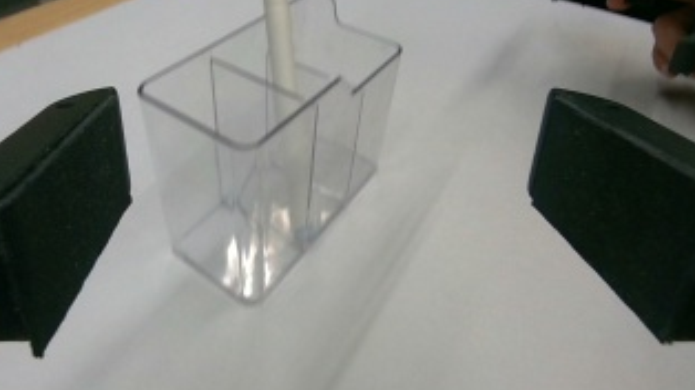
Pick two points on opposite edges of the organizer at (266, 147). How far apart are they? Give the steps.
Actual size ≈ 14.4 cm
Edge pixels: (168, 231), (346, 27)
Size in pixels = √((346 − 168)² + (231 − 27)²) = 271 px
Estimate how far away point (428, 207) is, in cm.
28.2
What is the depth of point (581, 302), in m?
0.23
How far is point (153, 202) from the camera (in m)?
0.28
